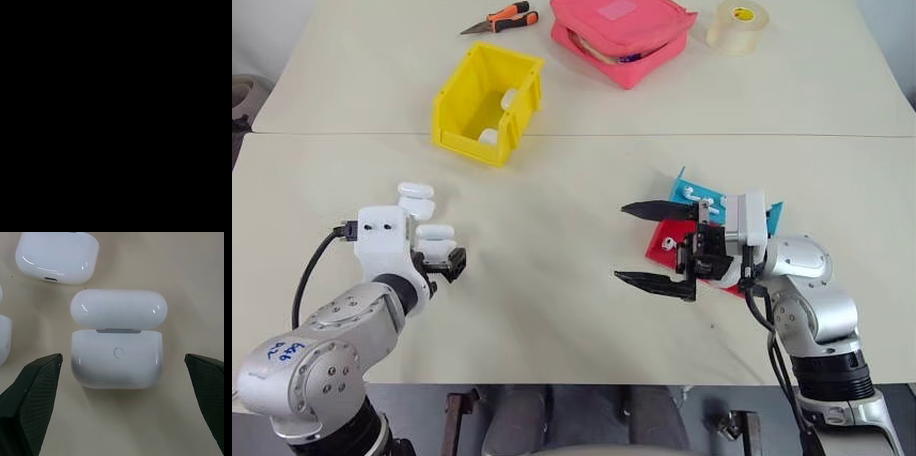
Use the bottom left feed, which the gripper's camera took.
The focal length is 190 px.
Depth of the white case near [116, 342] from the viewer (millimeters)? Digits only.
99

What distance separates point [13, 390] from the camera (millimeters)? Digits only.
61

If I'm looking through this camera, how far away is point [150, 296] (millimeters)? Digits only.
92

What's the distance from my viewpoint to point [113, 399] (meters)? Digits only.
0.108

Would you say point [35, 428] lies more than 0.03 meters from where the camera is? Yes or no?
Yes.

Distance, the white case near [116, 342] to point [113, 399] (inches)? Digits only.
1.4

